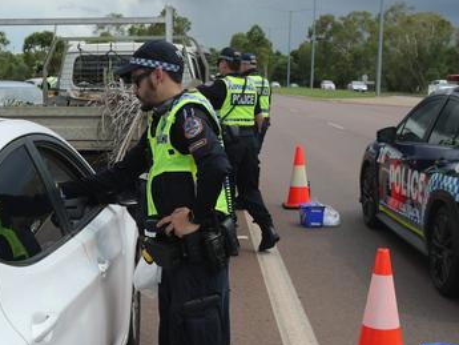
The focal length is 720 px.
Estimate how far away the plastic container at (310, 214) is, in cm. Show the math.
Edges: (312, 201), (312, 228)
Real size ≈ 28.9 cm
Size in pixels = 228 − 201 = 27 px
Distance from the camera = focal length × real size / size in pixels = 720 × 28.9 / 27 = 770.7 cm
